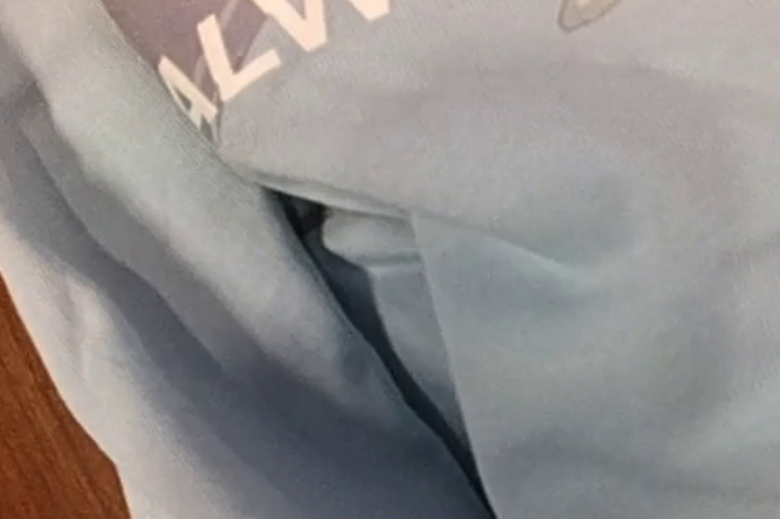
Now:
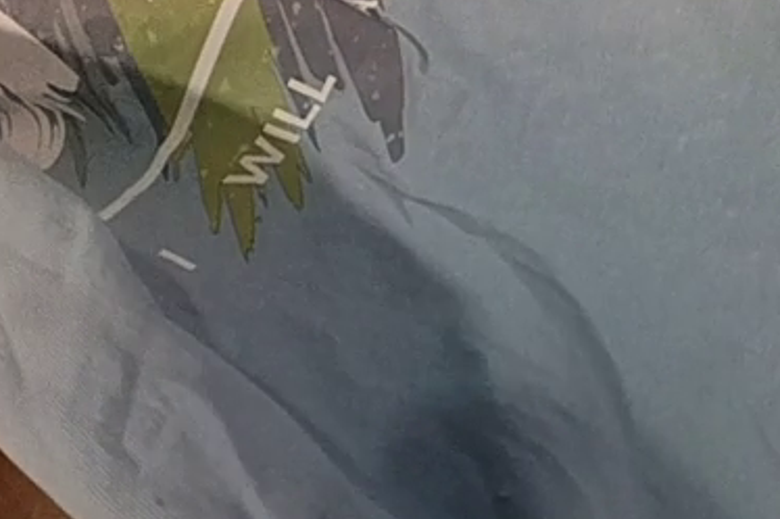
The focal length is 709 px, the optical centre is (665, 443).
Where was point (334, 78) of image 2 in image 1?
out of view
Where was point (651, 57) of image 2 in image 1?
out of view
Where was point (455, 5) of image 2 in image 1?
out of view
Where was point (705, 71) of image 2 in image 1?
out of view
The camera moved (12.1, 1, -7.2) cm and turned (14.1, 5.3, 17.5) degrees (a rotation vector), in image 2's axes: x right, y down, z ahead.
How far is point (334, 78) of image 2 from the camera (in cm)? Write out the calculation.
In image 1: out of view, so can't triangulate
Estimated depth ≈ 15.3 cm
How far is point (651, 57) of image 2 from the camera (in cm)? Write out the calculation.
In image 1: out of view, so can't triangulate
Estimated depth ≈ 16.4 cm
